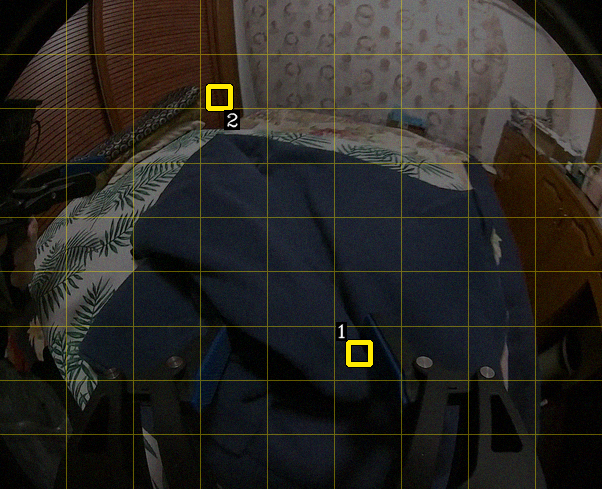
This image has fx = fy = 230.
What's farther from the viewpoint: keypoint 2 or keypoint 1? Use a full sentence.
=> Out of keypoint 2 and keypoint 1, the one further from the camera is keypoint 2.
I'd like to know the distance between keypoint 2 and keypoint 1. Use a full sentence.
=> The segment joining keypoint 2 and keypoint 1 has a length of 1.483 m.
